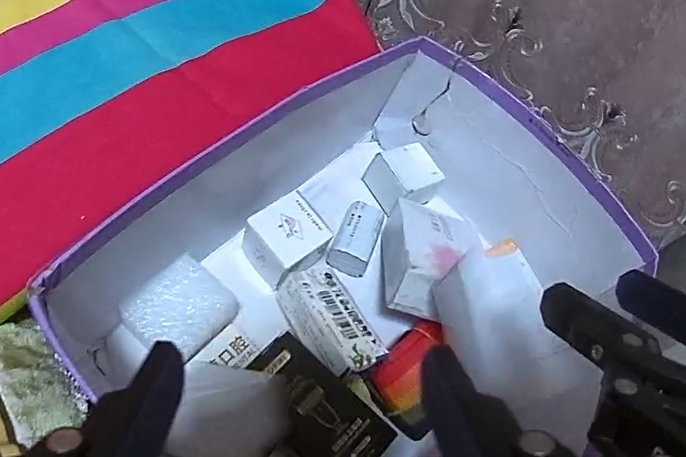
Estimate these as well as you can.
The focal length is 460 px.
Could you tell me the width of the white carton at (x=286, y=236)? [centimetres] 5.4 cm
What is the distance between the camera and the striped cloth at (x=13, y=0)? [centimetres] 26.6 cm
